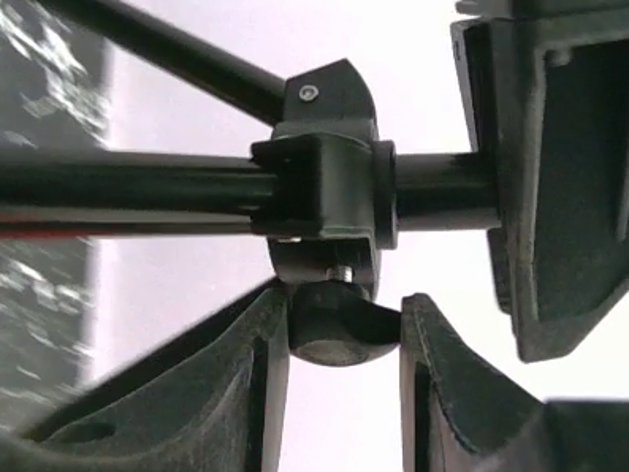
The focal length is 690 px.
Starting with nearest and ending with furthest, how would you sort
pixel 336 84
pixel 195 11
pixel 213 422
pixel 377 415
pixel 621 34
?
1. pixel 213 422
2. pixel 621 34
3. pixel 336 84
4. pixel 377 415
5. pixel 195 11

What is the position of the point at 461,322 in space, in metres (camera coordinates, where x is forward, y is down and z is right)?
(0.613, 0.078, 0.134)

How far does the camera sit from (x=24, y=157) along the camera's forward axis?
0.123m

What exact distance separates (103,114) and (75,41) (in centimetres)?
7.4

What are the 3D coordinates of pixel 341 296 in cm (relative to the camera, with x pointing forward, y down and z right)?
(14.6, 1.3, 0.6)

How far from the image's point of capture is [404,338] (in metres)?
0.118

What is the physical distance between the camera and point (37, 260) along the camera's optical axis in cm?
53.8

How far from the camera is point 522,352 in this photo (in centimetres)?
15.8

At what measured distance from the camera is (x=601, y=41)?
0.124 meters

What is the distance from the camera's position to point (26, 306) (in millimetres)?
524

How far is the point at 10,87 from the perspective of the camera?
19.96 inches

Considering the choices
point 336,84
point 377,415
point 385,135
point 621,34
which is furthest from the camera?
point 385,135

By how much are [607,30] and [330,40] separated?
579 millimetres

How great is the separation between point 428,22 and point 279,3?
149 mm

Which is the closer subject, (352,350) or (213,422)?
(213,422)

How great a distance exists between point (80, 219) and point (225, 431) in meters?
0.061

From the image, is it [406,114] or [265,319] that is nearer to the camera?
[265,319]

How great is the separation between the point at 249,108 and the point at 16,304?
1.279 feet

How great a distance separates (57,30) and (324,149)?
0.502m

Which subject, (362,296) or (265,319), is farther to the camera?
(362,296)

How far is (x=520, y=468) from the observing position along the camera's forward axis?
1.66 inches

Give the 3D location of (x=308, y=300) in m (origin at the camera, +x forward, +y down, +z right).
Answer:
(0.146, 0.013, -0.001)

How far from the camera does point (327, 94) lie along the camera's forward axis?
0.174 metres
